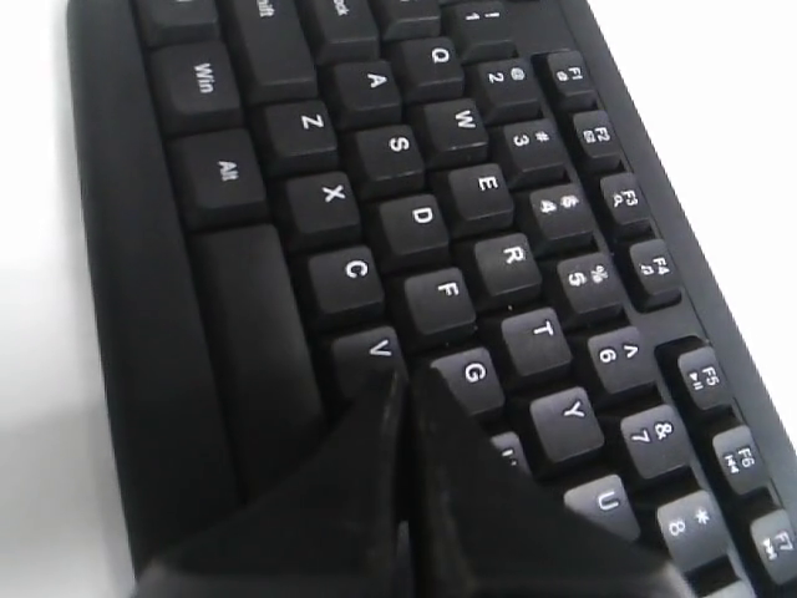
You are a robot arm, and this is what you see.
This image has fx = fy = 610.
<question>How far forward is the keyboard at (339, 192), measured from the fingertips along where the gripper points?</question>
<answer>approximately 0.038 metres</answer>
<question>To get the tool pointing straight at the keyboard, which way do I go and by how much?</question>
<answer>left 0.015 metres, up 0.042 metres</answer>
